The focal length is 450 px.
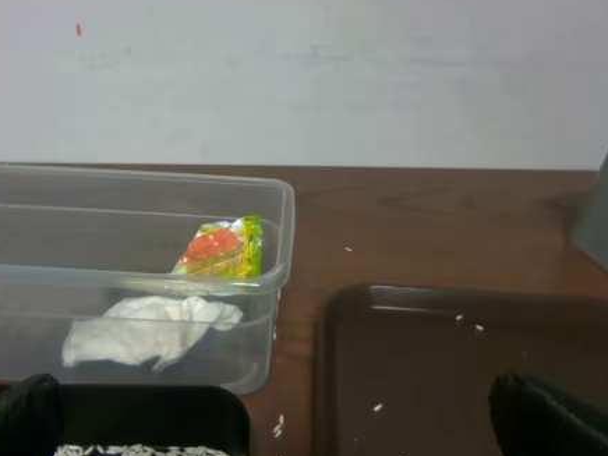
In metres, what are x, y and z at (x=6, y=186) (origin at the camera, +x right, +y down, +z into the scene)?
(-0.235, -0.033, 0.343)

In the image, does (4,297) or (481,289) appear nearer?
(4,297)

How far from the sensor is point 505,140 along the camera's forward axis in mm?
630

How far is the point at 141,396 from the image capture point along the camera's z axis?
0.784 ft

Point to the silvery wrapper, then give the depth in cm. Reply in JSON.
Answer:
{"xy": [223, 246], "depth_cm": 32.1}

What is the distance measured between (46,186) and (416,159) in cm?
46.2

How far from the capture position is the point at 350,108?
589mm

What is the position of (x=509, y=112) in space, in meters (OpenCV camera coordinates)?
(0.269, -0.152, 0.610)

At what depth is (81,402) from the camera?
0.239m

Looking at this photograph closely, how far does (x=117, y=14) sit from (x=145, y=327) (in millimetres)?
415

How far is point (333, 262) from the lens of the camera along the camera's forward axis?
0.426 m

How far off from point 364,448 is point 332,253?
0.207m

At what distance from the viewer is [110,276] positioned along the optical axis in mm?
231

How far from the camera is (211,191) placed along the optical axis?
34.1 cm

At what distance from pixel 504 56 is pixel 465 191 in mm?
172

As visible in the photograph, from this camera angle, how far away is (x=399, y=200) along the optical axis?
1.802 feet

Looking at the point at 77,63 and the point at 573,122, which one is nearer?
the point at 77,63

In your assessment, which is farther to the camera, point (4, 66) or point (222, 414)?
point (4, 66)
